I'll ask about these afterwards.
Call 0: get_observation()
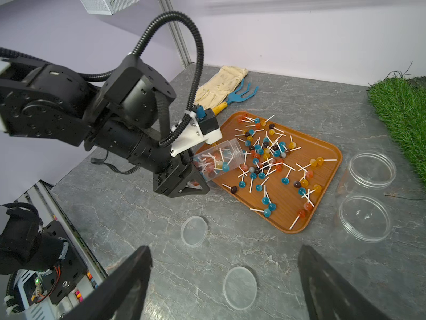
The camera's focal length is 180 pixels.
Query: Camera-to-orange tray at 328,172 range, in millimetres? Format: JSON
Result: {"value_mm": 367}
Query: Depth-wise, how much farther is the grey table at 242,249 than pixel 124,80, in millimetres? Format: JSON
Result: {"value_mm": 141}
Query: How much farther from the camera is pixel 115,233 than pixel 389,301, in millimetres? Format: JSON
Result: {"value_mm": 191}
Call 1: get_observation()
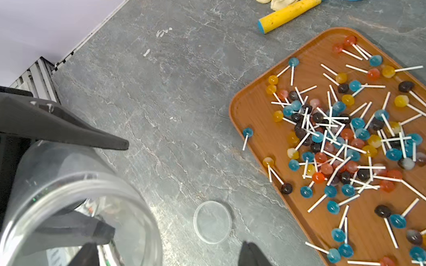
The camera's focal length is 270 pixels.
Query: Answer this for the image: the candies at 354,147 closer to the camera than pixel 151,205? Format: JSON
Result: {"value": true}
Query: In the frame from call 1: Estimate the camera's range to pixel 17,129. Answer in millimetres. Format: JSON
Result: {"value_mm": 138}
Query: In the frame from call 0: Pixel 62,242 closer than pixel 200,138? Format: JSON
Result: {"value": false}
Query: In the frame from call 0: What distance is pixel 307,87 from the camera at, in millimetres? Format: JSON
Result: {"value_mm": 538}
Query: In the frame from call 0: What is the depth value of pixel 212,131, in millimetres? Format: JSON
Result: {"value_mm": 287}
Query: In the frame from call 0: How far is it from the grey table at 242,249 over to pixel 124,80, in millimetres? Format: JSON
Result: {"value_mm": 311}
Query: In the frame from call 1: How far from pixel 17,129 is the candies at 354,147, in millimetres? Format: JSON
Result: {"value_mm": 386}
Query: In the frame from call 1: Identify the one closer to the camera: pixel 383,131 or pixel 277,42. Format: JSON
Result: {"value": "pixel 383,131"}
